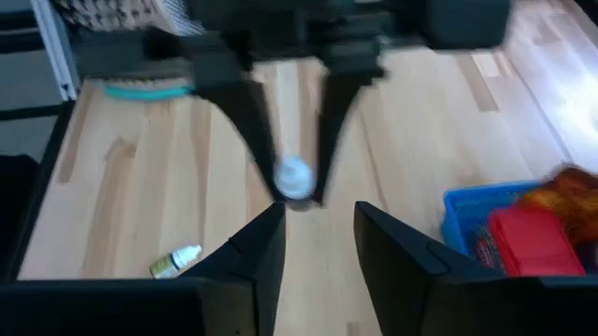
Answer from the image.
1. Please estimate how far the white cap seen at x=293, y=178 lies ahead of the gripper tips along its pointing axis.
About 3.8 centimeters
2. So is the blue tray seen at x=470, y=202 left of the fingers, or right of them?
Right
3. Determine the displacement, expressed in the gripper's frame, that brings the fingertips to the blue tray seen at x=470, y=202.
Right by 13.7 centimeters, down by 6.4 centimeters, forward by 13.7 centimeters
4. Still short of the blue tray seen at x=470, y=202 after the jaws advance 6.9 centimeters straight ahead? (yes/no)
Yes
